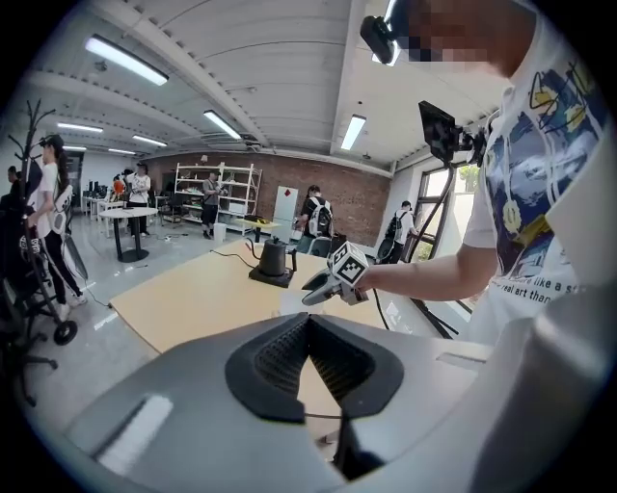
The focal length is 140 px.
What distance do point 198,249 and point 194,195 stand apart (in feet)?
9.557

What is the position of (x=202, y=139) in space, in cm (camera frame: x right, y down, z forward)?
(-308.6, -309.9, 314.9)

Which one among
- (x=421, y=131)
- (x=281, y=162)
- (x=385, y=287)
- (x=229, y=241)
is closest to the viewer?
(x=385, y=287)

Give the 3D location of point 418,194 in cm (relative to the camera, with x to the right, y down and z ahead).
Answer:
(256.0, -117.0, 279.5)

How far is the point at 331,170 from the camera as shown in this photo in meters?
3.879

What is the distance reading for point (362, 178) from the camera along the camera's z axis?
3.847 meters

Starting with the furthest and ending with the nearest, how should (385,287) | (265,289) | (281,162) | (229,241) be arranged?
(281,162) > (229,241) > (265,289) > (385,287)

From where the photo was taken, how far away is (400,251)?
2.540 metres

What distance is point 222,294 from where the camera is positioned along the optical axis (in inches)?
19.81

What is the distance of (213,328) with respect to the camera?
13.59 inches

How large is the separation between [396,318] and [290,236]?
309.2 cm

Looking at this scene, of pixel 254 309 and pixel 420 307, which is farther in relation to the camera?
pixel 420 307

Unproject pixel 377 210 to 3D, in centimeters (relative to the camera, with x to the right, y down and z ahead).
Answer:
(205.6, -101.4, 402.9)

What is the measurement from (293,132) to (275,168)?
49.74 inches

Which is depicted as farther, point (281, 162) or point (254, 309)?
point (281, 162)

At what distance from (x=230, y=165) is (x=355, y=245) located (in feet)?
15.437

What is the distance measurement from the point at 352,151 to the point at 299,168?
5.091 feet

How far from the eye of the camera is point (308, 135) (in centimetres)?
302.8

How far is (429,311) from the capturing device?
5.689 ft

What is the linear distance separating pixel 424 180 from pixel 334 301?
3.655 metres

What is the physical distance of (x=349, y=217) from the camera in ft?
13.656

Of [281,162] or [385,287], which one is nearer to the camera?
[385,287]

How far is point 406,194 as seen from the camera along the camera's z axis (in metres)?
2.960
